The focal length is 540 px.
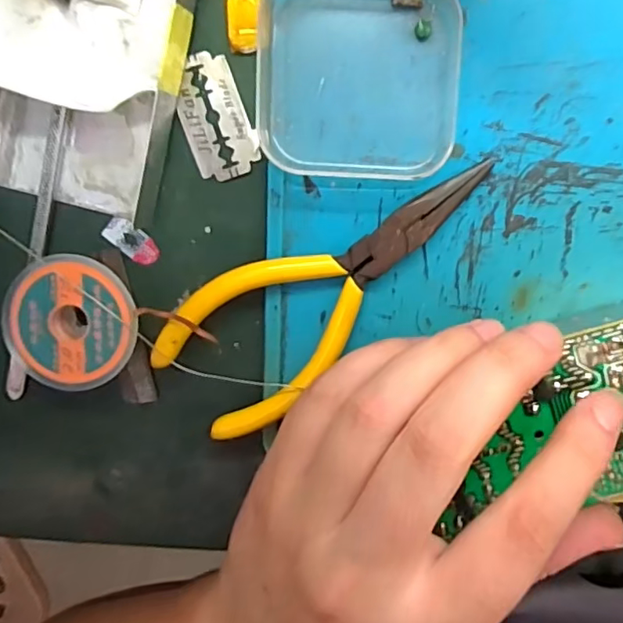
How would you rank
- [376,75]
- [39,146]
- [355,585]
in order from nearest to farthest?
[355,585] → [376,75] → [39,146]

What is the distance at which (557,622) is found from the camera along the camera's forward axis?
12.25 inches

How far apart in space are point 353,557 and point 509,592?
0.042 metres

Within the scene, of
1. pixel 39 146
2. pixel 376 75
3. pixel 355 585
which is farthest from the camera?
pixel 39 146

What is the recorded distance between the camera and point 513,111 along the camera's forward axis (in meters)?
0.170

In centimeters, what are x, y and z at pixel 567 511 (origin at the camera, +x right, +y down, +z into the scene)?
(7.0, 5.3, 14.6)

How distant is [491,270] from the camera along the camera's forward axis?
0.184 meters

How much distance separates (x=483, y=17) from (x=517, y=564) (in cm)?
16.3

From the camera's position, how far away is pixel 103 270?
0.625 feet

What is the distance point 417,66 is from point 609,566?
19.9 cm

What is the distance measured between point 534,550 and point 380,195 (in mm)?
115

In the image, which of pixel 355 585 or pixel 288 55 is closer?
pixel 355 585

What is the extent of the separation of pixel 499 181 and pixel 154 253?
4.89 inches

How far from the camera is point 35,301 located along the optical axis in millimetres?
201

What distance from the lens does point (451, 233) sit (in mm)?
183

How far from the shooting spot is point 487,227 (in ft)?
0.592

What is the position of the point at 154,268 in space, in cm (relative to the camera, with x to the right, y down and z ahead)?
(-5.4, -1.7, 20.3)

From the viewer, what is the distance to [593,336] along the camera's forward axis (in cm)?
16.2

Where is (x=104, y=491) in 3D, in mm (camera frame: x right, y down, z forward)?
(-76, 66, 231)

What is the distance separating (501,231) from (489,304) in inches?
1.05

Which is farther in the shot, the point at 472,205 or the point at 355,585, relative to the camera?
the point at 472,205

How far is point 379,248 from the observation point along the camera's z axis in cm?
18.0

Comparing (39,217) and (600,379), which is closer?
(600,379)
